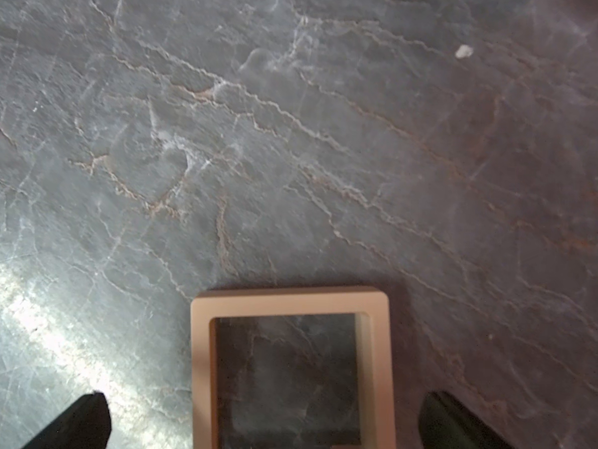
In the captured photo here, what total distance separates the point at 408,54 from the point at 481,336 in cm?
11.3

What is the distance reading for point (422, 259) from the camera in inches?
5.75

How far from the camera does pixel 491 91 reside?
155 millimetres

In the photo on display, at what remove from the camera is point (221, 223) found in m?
0.136

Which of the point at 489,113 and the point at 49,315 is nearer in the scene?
the point at 49,315

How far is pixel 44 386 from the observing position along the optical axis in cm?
12.2

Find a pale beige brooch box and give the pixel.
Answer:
(291,403)

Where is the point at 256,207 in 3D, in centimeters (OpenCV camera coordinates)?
(-1.8, -0.7, 13.8)

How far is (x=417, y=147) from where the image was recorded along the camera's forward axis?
0.149 meters

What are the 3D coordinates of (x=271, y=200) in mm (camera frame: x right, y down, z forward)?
(-12, -9, 139)

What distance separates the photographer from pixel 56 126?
0.129 meters

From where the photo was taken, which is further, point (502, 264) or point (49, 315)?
point (502, 264)

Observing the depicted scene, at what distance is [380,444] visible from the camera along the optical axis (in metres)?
0.119

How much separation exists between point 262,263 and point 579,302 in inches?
5.15

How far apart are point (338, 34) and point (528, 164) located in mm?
95

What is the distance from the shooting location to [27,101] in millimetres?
128

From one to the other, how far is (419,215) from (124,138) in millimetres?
126
